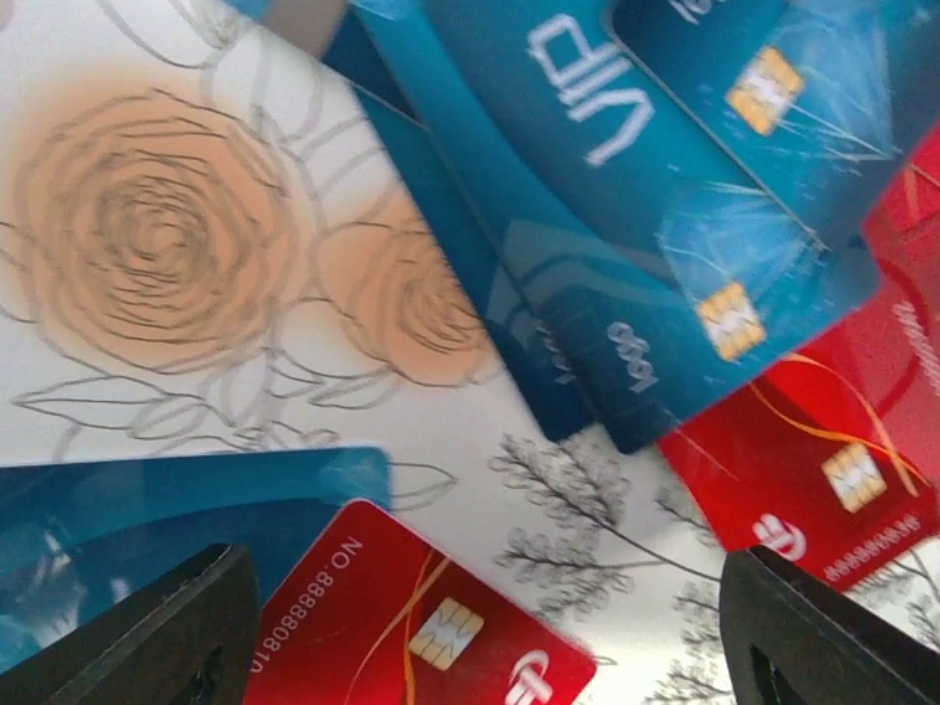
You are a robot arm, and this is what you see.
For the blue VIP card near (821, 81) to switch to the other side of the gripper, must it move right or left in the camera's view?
left
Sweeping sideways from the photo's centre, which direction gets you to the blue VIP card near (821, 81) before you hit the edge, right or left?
right
